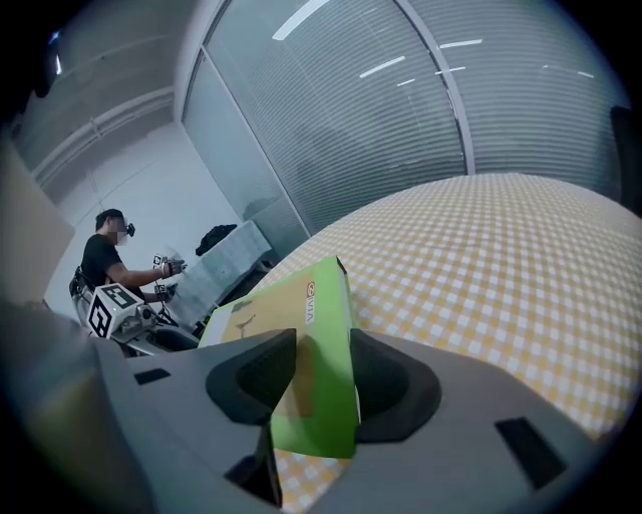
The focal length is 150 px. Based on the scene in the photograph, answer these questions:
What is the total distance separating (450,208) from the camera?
24.0 cm

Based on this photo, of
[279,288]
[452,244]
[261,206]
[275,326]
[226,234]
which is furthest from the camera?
[226,234]

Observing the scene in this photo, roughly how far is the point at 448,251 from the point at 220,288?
1794 millimetres

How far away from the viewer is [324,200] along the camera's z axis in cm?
92.8

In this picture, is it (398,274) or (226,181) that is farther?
(226,181)

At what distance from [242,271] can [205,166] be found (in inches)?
54.08

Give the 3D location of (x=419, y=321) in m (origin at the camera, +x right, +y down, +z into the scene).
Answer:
(0.095, 0.064, 0.129)

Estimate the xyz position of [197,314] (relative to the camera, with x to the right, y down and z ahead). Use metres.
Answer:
(-1.295, 0.596, 1.238)

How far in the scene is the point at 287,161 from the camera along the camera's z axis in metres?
0.856

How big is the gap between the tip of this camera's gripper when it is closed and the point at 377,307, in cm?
9.2

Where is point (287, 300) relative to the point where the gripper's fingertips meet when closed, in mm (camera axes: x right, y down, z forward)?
(-27, -12, 29)

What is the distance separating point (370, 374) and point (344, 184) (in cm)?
85.0

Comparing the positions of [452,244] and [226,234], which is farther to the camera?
[226,234]

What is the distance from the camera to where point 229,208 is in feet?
5.614

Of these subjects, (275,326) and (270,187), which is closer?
(275,326)

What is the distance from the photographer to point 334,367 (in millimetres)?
84

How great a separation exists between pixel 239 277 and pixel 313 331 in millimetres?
1729

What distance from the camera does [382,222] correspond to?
31.4 cm

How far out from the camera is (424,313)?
13.3cm

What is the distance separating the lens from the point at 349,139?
1.964 ft

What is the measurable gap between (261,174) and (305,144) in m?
0.506

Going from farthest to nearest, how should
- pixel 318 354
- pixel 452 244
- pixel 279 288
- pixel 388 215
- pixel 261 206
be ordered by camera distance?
pixel 261 206 > pixel 388 215 > pixel 452 244 > pixel 279 288 > pixel 318 354

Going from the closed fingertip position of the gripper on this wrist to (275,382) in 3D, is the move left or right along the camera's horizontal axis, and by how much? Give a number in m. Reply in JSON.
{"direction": "left", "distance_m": 0.021}

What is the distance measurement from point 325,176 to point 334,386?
2.962ft

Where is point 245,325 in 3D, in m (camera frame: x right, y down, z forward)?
(-0.084, 0.074, 0.144)

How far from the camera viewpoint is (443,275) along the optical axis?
153 mm

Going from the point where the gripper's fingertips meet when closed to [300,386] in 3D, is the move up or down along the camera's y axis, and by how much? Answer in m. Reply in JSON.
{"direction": "down", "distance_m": 0.034}
